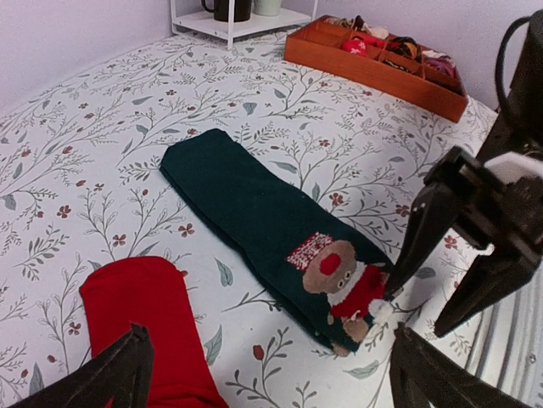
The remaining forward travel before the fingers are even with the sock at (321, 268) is 11 centimeters.
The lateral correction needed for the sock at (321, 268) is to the right.
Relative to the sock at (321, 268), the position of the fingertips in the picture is lower.
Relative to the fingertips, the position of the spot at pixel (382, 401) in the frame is lower.
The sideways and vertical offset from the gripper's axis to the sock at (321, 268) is 4 centimeters right and 5 centimeters down.
